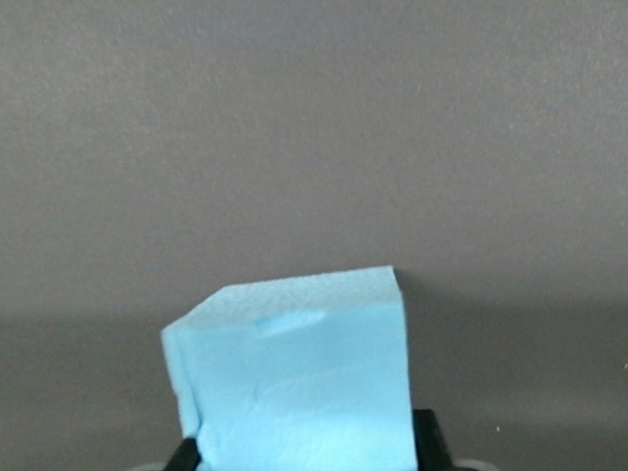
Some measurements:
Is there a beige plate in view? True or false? False
Point (619, 340) closer than the block at pixel (296, 390)? True or false? False
